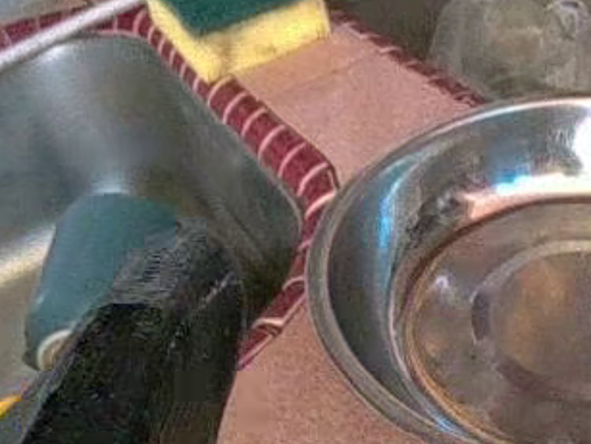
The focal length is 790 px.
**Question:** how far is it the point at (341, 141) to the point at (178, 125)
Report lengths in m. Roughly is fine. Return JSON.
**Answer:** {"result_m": 0.17}

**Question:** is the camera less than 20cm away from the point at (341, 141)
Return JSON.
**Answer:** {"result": false}

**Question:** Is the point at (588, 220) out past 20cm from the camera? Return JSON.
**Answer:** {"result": true}

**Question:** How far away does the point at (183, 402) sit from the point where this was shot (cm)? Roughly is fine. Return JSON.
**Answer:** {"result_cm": 8}

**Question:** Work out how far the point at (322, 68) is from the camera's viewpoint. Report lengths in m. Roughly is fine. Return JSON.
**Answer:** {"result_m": 0.36}

